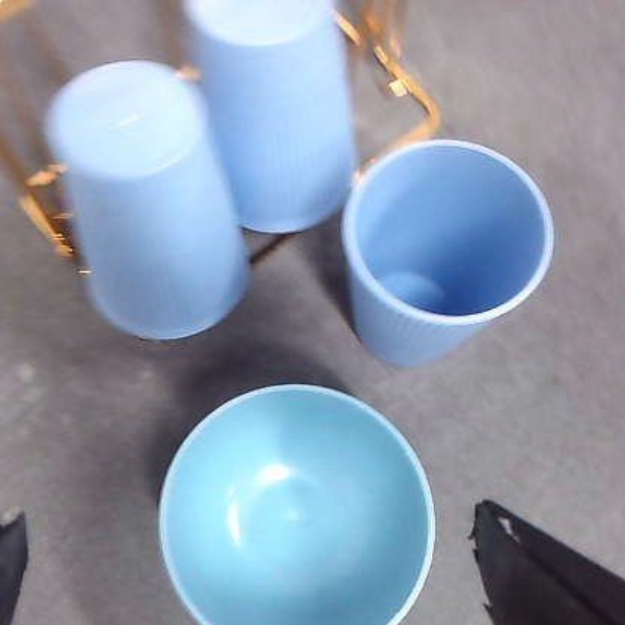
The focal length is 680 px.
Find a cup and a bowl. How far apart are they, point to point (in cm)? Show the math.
Cup: at (148, 195), depth ≈ 25.9 cm
Bowl: at (298, 515), depth ≈ 35.0 cm
Difference across the image ≈ 15.6 cm
Depth difference = 35.0 - 25.9 = 9.1 cm
Total distance = √(difference across the image² + depth difference²) = √(15.6² + 9.1²) = 18.1 cm
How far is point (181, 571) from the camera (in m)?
0.300
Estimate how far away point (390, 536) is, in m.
0.323
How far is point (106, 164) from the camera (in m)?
0.252
